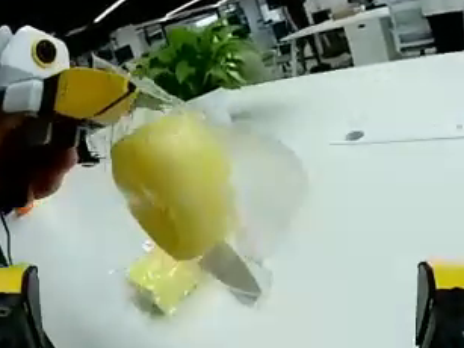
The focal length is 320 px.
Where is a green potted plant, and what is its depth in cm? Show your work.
Pixel: (198, 62)
Edges: (187, 29), (203, 93)
Apparent size = √((203 − 187)² + (93 − 29)²) = 66 px
Physical size ≈ 18.0 cm
Distance = focal length × physical size / apparent size = 320 × 18.0 / 66 = 87.3 cm
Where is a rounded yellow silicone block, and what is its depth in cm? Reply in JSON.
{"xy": [171, 165], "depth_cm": 14.1}
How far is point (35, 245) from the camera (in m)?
0.613
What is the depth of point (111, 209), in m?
0.682
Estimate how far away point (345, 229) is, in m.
0.363
